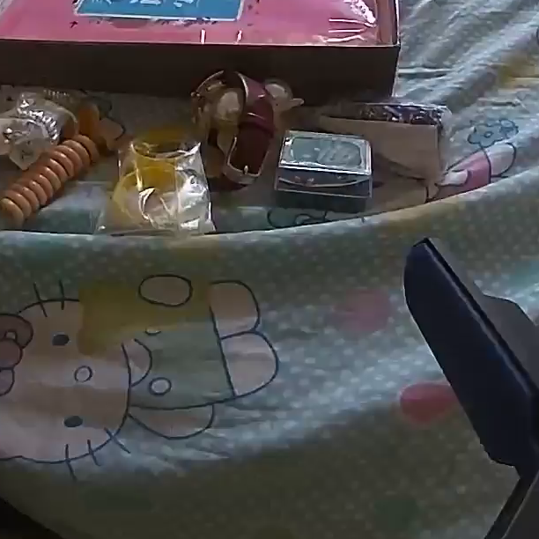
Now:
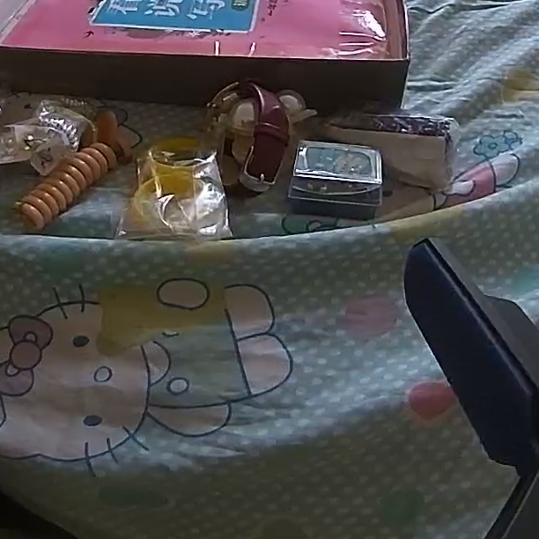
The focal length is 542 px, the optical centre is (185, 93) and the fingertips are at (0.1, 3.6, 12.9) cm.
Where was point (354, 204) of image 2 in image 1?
[343, 196]
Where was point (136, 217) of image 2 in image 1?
[116, 212]
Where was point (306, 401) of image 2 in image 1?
[293, 402]
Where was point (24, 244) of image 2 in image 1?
[4, 240]
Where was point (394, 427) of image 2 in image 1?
[386, 430]
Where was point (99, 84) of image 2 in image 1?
[82, 75]
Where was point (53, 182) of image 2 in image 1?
[33, 176]
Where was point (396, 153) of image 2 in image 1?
[386, 143]
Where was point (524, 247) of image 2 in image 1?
[522, 239]
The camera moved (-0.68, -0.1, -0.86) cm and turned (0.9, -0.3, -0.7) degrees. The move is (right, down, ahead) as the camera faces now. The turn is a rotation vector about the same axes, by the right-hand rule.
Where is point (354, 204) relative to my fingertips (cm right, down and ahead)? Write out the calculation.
Match in image 1: (343, 196)
Lens distortion: small
Without the rotation = (343, 196) rotated by (-0.9, 0.3, 0.7) degrees = (345, 207)
Parallax in x = 345 - 354 = -9 px, too small to triangulate
Depth by eye ~ 24.0 cm
Right of the camera ~ 7.9 cm
Down from the camera ~ 5.2 cm
Offset = (right, down, depth) - fingertips = (7.9, 5.2, 24.0) - (0.1, 3.6, 12.9) = (7.8, 1.6, 11.1) cm
Would the fingertips close on that exact spot? no
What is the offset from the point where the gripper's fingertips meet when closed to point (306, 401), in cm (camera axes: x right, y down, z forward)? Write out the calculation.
Match in image 1: (293, 402)
Lens distortion: too large to triangulate
Depth by eye ~ 17.8 cm
Right of the camera ~ 4.6 cm
Down from the camera ~ 11.7 cm
Offset = (right, down, depth) - fingertips = (4.6, 11.7, 17.8) - (0.1, 3.6, 12.9) = (4.5, 8.1, 4.9) cm
Would the fingertips close on that exact spot? no
